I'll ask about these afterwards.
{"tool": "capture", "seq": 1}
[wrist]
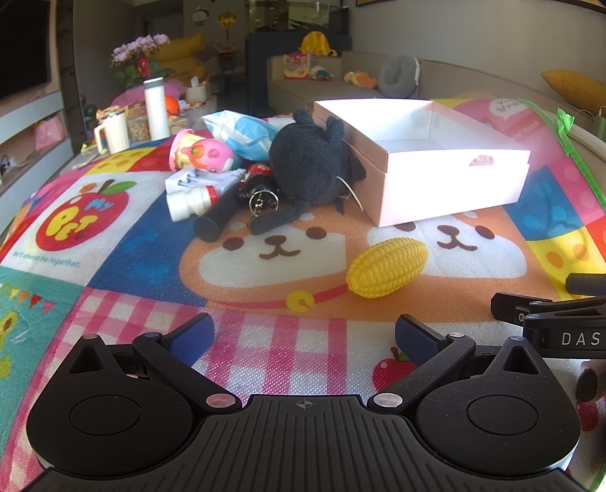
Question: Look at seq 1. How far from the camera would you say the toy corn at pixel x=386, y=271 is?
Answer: approximately 15.8 cm

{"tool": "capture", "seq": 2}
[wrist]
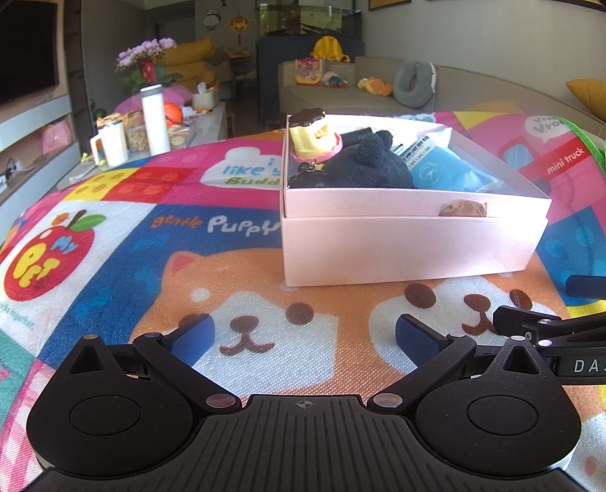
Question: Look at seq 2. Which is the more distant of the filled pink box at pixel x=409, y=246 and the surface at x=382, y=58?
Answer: the surface at x=382, y=58

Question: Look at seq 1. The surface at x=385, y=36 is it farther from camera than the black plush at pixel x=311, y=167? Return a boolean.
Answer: true

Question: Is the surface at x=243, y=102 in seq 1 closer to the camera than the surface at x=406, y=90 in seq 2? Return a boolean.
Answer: false

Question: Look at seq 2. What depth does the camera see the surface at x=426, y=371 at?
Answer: approximately 6.9 cm

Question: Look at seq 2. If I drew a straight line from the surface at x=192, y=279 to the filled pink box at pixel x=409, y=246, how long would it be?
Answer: approximately 14.2 cm

